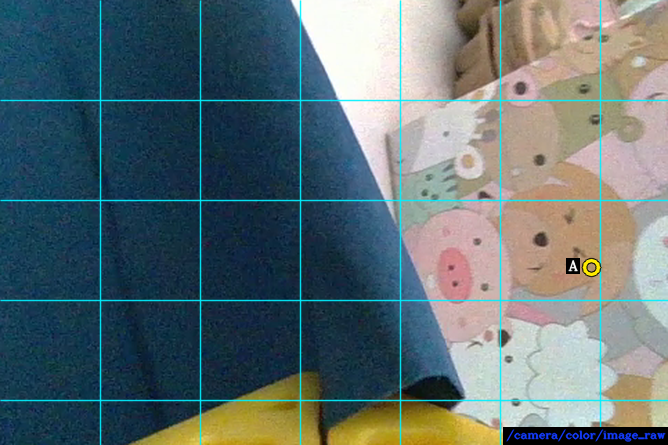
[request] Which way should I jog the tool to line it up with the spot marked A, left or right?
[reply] Right
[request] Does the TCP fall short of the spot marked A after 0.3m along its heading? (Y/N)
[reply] N
